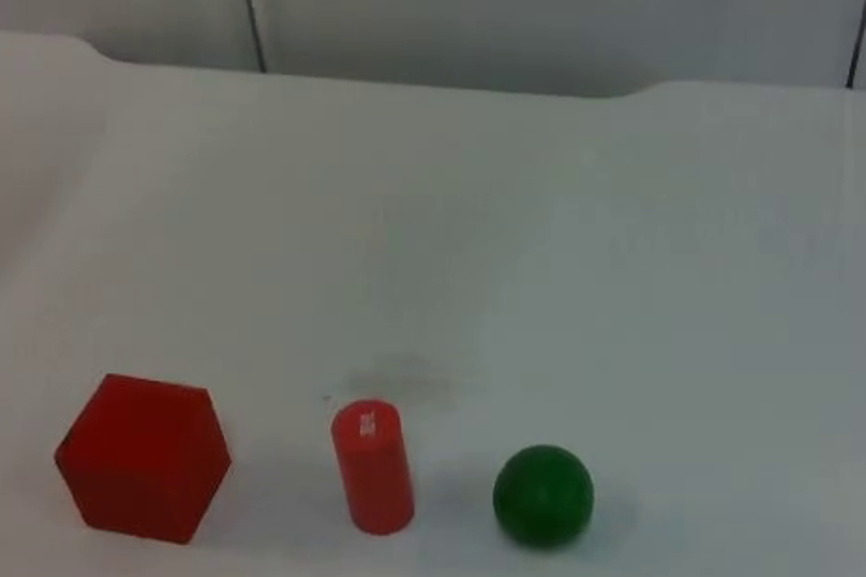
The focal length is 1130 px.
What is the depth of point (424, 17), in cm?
74.8
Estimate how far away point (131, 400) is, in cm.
49.3
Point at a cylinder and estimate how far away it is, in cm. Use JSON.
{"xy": [372, 467], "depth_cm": 46.9}
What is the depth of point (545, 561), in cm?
48.8
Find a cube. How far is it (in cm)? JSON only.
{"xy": [142, 456], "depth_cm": 47.2}
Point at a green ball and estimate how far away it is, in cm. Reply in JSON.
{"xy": [544, 495], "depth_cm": 47.0}
